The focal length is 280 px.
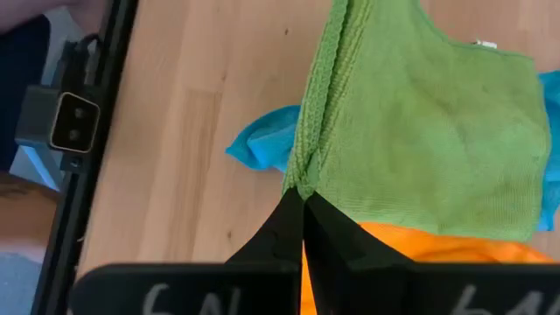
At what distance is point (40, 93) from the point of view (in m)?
0.206

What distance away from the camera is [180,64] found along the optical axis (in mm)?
261

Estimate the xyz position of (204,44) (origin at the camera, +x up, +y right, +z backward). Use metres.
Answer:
(0.106, -0.070, -0.264)

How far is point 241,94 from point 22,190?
21.0 centimetres

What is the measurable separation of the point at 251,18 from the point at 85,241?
0.250 meters

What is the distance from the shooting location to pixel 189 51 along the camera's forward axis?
0.861 ft

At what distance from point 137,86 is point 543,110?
366 millimetres

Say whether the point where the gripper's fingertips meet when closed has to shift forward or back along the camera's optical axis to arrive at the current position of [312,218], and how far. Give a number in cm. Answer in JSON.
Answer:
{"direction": "back", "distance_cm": 2.5}

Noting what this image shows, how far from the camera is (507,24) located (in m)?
0.278

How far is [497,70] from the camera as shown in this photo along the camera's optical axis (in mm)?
261

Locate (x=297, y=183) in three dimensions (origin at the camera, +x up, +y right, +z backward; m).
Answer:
(-0.009, 0.006, -0.104)

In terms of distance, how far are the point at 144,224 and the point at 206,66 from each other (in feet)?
0.497

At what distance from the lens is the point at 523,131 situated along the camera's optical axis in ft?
0.793

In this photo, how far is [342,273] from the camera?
0.063 metres

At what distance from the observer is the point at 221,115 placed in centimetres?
26.0

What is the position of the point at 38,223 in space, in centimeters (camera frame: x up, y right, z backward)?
(-5.7, -21.1, -24.7)

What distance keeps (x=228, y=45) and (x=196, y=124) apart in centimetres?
7.9

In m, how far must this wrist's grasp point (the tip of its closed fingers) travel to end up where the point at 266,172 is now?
0.151

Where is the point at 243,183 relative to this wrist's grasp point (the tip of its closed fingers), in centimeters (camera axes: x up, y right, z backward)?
(-0.4, -4.3, -14.7)

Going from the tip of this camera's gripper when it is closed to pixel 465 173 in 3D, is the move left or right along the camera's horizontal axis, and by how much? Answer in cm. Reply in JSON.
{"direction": "right", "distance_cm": 14.8}

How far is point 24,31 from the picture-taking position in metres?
0.257

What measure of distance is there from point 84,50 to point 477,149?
0.345m
